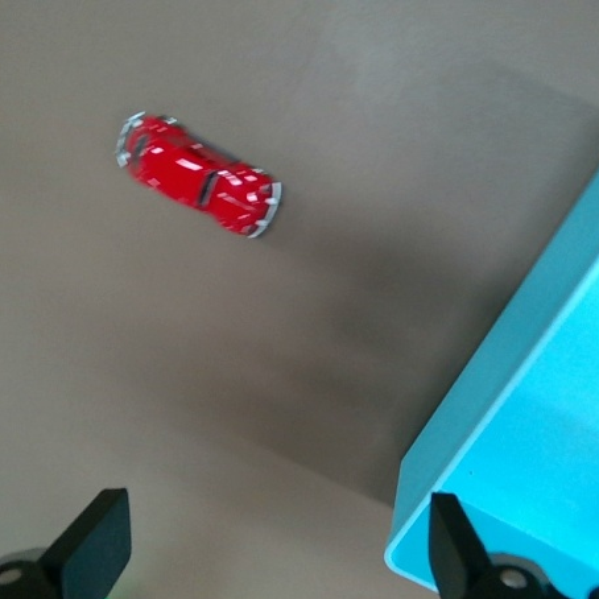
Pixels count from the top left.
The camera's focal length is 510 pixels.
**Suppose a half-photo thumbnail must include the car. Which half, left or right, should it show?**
left

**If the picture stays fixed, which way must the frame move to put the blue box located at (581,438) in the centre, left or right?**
right

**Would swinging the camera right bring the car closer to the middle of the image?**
no

